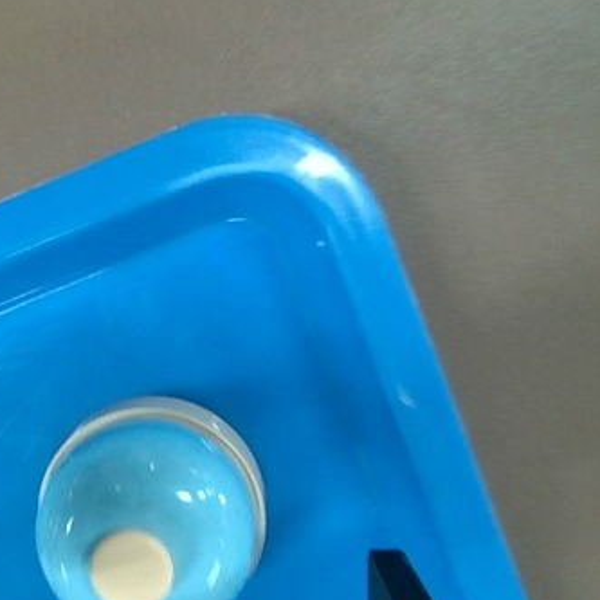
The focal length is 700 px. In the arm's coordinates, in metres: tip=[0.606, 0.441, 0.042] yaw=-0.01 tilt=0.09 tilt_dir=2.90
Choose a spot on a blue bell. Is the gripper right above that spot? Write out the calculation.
Blue bell: at (150, 543)
Going straight down, the gripper lands at: (163, 559)
Offset right in the image: about -0.003 m
Offset up in the image: about 0.004 m
Image right, in the arm's axes = (cos(yaw), sin(yaw)) = (cos(-0.01), sin(-0.01)) = (1.000, -0.010)
Image up, in the arm's axes = (-sin(yaw), cos(yaw)) = (0.010, 1.000)
Move = offset right * image right + offset up * image up = -0.003 * (1.000, -0.010) + 0.004 * (0.010, 1.000) = (-0.003, 0.004) m
Target = tip + move = (0.606, 0.441) + (-0.003, 0.004) = (0.603, 0.445) m
Length of the move = sqrt((-0.003)^2 + 0.004^2) = 0.005 m
Lined up (within 0.02 m)? 0.005 < 0.02, so yes
